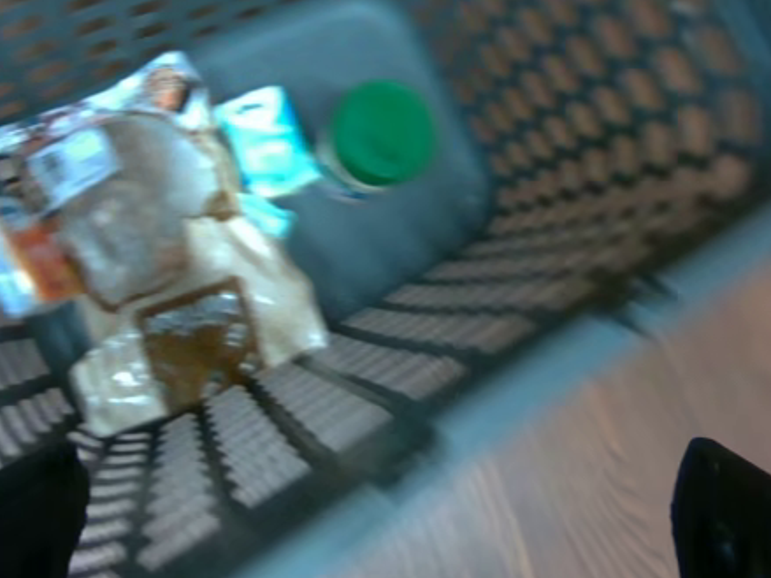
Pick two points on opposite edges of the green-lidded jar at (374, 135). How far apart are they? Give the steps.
Real span ≈ 6.6 cm
Opposite edges: (356, 88), (395, 185)
Span in pixels = sqrt((395 - 356)^2 + (185 - 88)^2) = 105 px
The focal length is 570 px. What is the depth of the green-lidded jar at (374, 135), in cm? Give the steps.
Distance = focal length * real span / span in pixels = 570 * 6.6 / 105 = 35.8 cm
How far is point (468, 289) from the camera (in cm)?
33.5
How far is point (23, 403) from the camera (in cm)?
30.8
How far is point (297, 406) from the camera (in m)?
0.277
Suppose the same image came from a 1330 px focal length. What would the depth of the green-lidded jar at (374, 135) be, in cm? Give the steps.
Distance = focal length * real span / span in pixels = 1330 * 6.6 / 105 = 83.6 cm
